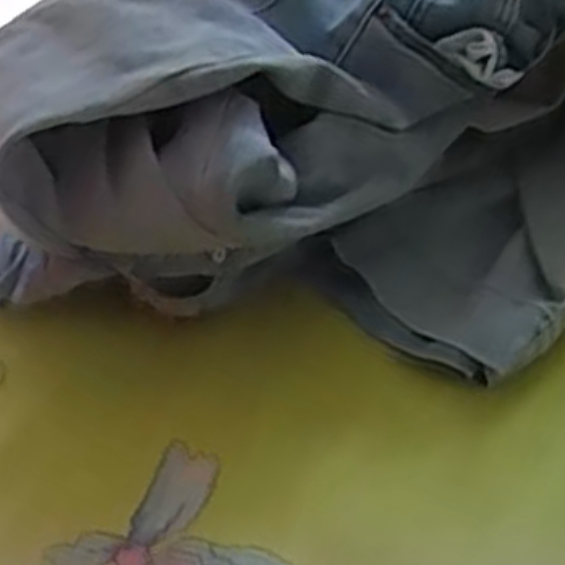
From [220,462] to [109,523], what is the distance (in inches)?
2.42

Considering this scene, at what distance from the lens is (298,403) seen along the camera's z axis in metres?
0.55

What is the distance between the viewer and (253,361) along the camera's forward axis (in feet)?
1.89

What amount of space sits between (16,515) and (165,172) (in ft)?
0.59

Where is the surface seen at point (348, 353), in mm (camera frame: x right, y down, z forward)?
(35, 38, 572)

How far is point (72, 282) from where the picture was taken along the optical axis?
0.58 metres

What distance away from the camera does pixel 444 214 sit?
0.65m

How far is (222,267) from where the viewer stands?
0.59 m

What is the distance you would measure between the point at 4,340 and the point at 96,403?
7.1cm

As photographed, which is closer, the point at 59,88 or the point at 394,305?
the point at 59,88

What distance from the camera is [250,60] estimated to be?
0.53 meters

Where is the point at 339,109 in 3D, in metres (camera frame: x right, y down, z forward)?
(0.030, -0.093, 0.572)

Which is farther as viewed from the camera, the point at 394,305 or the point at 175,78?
the point at 394,305

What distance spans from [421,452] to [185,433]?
0.12 metres

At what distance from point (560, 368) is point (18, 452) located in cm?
27.7

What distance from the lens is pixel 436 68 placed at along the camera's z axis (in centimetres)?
57.4

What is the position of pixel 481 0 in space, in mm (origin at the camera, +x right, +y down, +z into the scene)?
(106, -150, 571)

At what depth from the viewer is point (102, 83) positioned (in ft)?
1.65

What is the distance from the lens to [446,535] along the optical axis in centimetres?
49.5

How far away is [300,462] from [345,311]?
0.10 meters

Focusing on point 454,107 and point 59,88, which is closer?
point 59,88
